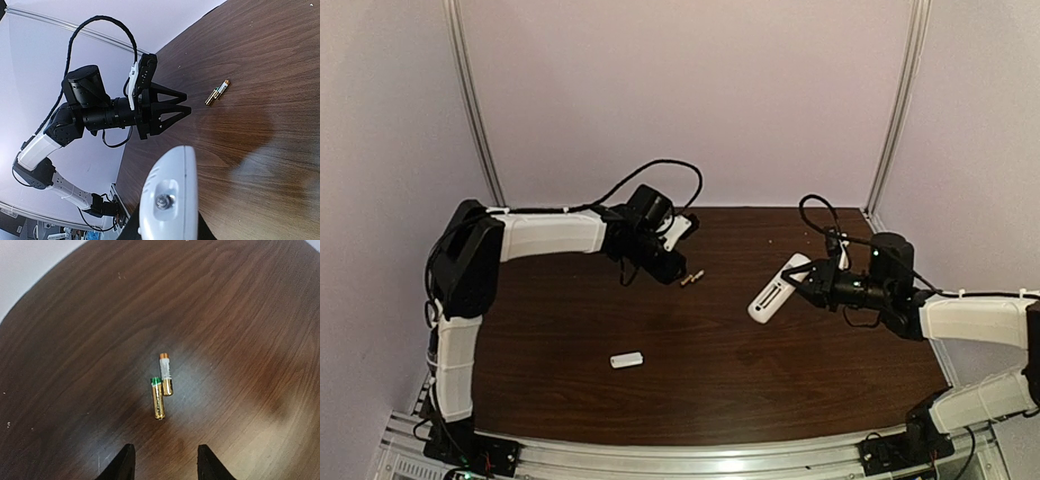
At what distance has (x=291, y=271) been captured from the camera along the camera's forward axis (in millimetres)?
220

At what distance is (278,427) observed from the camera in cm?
16.0

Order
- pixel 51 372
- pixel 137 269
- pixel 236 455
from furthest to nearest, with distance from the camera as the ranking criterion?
1. pixel 137 269
2. pixel 51 372
3. pixel 236 455

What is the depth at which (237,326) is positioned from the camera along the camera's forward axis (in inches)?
7.53

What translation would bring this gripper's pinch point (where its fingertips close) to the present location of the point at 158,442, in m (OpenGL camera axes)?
(-0.007, -0.027, -0.069)

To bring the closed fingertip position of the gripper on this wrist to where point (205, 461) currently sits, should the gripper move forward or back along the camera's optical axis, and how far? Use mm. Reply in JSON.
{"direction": "back", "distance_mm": 20}

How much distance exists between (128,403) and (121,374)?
1.26 inches

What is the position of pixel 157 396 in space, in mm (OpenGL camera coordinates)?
(-7, -31, -165)

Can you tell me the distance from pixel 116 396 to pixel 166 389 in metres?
0.055

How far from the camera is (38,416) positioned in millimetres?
169

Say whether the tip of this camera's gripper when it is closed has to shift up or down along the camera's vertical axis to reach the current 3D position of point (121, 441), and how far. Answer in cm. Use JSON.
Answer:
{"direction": "down", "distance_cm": 2.8}

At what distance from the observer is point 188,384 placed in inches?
6.92

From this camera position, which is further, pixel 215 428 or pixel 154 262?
pixel 154 262

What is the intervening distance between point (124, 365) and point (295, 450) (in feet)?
0.787

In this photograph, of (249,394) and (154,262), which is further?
(154,262)

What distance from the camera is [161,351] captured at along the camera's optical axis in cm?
18.5

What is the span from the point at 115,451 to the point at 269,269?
351 millimetres

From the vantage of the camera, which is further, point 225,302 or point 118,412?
point 225,302

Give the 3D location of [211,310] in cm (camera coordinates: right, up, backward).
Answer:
(5.9, 6.8, -19.7)

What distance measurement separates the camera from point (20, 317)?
20.8 centimetres

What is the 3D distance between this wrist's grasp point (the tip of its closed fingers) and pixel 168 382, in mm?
83

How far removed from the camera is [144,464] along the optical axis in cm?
15.6

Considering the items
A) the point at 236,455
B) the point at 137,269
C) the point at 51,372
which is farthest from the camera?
the point at 137,269

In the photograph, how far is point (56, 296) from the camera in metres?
0.213

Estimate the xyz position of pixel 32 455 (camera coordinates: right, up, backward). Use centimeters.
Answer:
(-17.8, -12.2, -15.6)

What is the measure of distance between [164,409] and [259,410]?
0.108m

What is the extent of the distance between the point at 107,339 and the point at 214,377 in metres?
0.130
